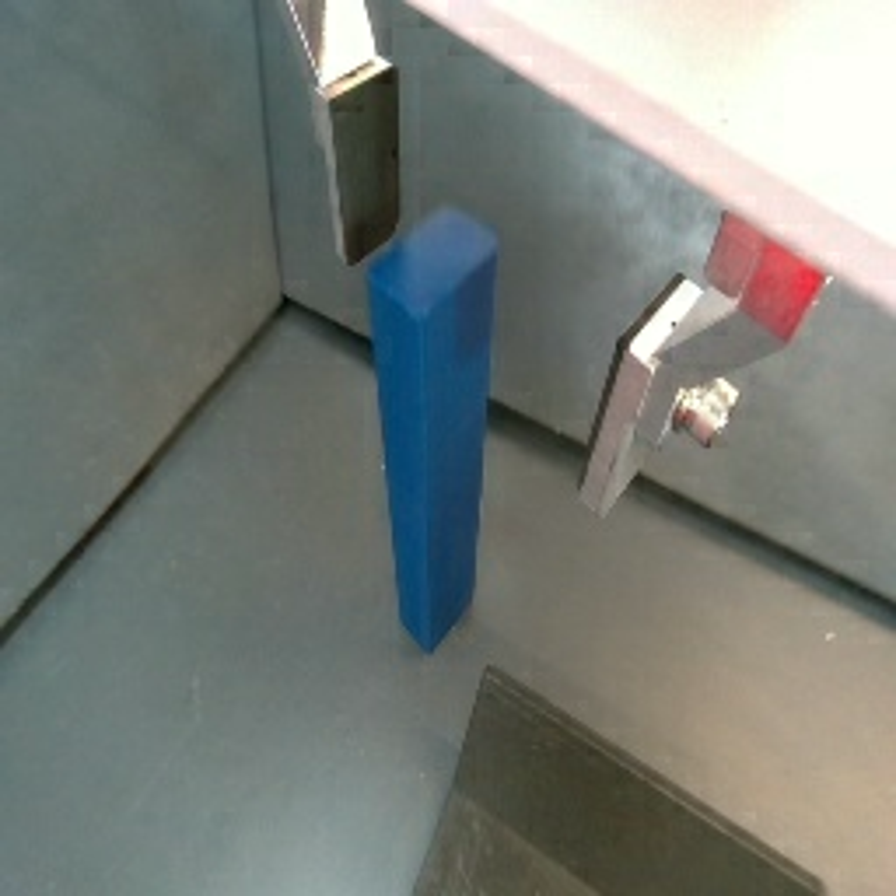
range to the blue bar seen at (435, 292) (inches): 5.5
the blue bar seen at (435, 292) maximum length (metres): 0.146
